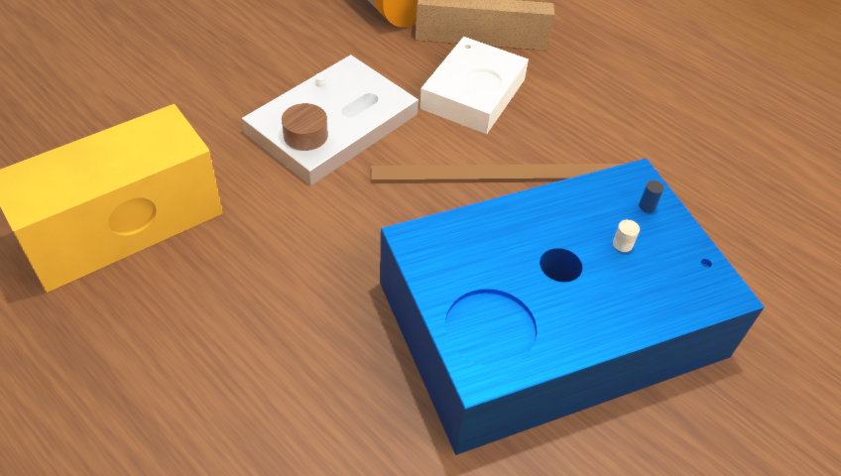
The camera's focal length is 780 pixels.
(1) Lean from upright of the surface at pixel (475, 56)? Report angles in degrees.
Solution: 90
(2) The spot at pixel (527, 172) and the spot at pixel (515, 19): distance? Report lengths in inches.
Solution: 5
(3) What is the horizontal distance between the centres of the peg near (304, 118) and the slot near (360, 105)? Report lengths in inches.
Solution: 2
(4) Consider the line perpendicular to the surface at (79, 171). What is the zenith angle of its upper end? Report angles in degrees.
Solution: 0
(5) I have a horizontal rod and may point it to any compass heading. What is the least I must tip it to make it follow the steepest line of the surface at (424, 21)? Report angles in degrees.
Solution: 90
